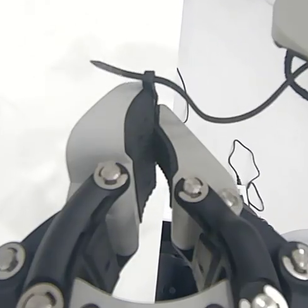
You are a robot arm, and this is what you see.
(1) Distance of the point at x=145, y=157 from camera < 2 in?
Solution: No
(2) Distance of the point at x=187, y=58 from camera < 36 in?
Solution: No
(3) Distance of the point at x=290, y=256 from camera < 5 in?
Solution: Yes
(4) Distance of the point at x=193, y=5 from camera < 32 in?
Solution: No
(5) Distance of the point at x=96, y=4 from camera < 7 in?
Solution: No
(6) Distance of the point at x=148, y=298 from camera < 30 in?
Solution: Yes
